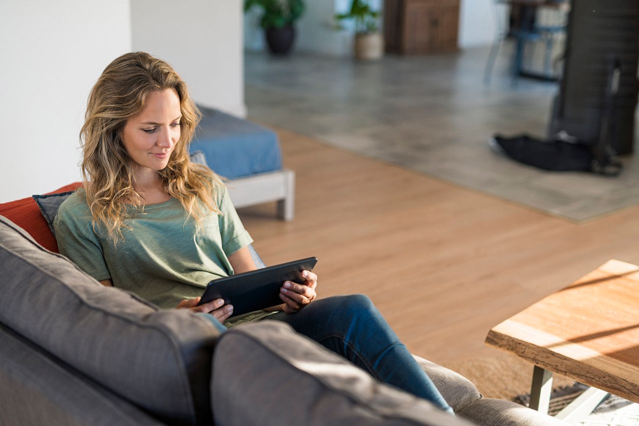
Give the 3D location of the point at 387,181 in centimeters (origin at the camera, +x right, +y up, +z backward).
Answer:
(43, 20, -467)

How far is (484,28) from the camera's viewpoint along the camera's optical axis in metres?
10.8

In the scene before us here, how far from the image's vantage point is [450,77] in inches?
328

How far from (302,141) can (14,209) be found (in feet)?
12.3

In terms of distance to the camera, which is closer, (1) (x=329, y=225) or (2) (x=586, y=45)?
(1) (x=329, y=225)

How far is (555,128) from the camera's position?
545 centimetres

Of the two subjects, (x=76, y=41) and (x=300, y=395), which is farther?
(x=76, y=41)

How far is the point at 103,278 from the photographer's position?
1.74 m

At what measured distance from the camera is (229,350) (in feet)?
3.18

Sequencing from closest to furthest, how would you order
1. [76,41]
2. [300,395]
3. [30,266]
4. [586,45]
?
1. [300,395]
2. [30,266]
3. [76,41]
4. [586,45]

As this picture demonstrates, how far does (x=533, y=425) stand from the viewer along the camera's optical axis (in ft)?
4.91

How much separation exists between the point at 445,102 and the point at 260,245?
391 centimetres

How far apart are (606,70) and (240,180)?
9.37ft

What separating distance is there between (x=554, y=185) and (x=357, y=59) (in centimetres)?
522

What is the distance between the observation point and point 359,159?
5.13 m

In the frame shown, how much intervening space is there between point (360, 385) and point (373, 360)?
21.7 inches

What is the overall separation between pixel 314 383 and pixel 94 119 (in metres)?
1.05

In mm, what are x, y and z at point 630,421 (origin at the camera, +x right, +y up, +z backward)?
(944, -634, -2240)

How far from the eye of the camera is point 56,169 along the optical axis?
2.77 m

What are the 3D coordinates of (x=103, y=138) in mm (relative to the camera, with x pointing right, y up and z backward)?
(-508, 174, -1734)

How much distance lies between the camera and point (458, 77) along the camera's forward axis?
27.4 feet

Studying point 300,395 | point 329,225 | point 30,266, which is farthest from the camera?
point 329,225
